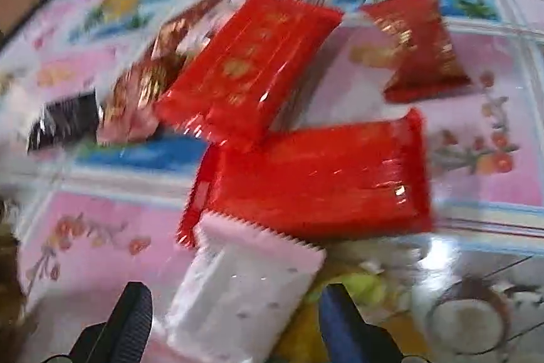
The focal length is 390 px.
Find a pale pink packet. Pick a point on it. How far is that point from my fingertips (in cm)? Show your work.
Where the fingertips would meet: pixel (234, 297), depth ≈ 12.9 cm
Pale pink packet: pixel (240, 313), depth ≈ 13.5 cm
Forward = object depth - fingertip depth = 13.5 - 12.9 = 0.6 cm
Right of the fingertips ≈ 0.2 cm
Down from the fingertips ≈ 0.7 cm
Distance = √(forward² + right² + down²) = √(0.6² + 0.2² + 0.7²) = 0.9 cm
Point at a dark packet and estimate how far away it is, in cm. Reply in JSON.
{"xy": [65, 121], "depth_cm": 25.0}
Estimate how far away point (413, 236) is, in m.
0.146
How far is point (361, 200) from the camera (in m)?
0.146
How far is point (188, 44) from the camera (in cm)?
24.3
